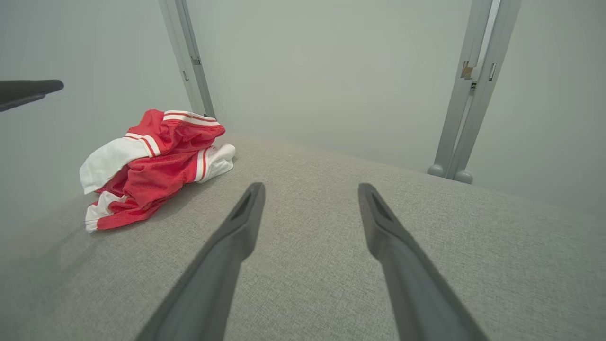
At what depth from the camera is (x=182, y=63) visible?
908 millimetres

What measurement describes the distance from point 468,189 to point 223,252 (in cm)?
38.7

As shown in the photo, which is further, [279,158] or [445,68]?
[445,68]

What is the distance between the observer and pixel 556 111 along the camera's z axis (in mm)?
446

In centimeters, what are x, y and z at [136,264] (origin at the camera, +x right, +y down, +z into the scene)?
(-18.7, 10.7, 25.8)

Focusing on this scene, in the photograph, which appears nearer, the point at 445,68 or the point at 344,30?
the point at 445,68

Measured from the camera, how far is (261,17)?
0.722 meters

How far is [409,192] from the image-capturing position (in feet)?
1.091

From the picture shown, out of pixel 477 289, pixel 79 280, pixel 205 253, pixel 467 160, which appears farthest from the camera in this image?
pixel 467 160

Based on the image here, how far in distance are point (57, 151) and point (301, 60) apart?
30.66 inches

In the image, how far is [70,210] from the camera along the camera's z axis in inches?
14.32

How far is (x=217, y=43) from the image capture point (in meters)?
0.879

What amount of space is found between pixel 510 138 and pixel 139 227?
28.71 inches

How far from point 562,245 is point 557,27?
41.6cm

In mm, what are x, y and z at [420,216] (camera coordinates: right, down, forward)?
(143, 57, 283)

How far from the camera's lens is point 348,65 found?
0.643m

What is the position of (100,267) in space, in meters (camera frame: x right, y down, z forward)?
(-0.234, 0.113, 0.262)

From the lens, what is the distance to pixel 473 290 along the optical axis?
0.201 meters

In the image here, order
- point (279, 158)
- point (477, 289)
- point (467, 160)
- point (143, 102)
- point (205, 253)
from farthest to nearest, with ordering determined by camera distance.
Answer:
point (143, 102), point (467, 160), point (279, 158), point (477, 289), point (205, 253)

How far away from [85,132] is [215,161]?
2.088 feet

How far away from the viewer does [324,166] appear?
0.408m

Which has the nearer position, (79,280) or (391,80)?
(79,280)

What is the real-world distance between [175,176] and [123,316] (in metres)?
0.172
